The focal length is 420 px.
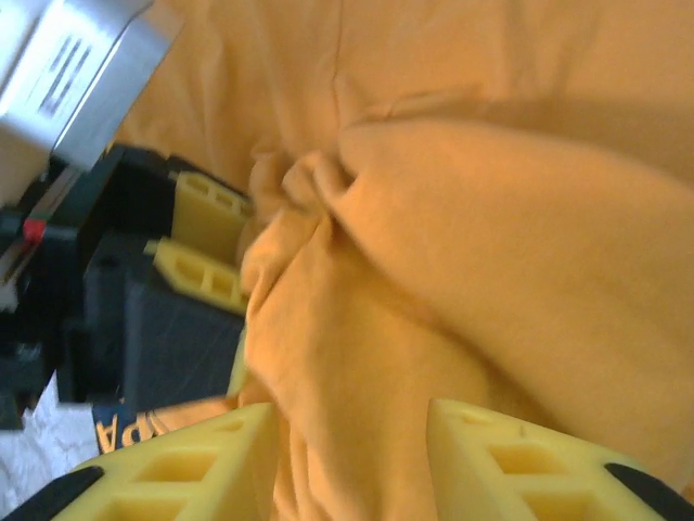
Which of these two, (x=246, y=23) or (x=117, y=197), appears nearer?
(x=117, y=197)

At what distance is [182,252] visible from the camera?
0.136 metres

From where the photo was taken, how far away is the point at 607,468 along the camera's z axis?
62mm

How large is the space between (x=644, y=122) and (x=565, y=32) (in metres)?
0.051

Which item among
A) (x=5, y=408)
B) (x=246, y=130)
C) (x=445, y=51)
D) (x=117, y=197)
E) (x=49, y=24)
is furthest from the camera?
(x=246, y=130)

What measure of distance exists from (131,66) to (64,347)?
0.274 feet

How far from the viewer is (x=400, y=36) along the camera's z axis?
20.6 centimetres

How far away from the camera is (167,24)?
0.354 ft

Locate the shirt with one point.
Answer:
(347, 358)

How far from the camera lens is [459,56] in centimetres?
18.9

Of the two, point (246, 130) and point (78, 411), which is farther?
point (78, 411)

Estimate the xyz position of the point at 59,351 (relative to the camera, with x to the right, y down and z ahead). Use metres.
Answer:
(-0.086, 0.027, 0.125)

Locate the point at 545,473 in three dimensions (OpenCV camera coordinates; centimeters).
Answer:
(3.3, 3.5, 7.0)

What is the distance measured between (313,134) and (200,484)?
0.192 metres

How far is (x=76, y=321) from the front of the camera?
0.126 m

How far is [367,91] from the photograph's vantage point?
211 mm

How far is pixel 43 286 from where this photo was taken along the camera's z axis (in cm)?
12.3
